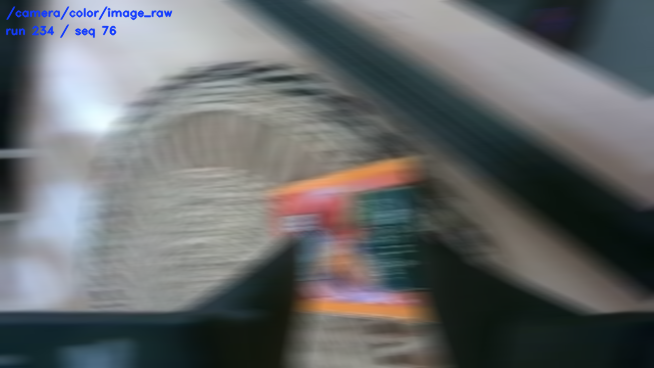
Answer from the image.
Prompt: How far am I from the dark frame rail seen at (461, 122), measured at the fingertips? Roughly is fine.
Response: around 2 inches

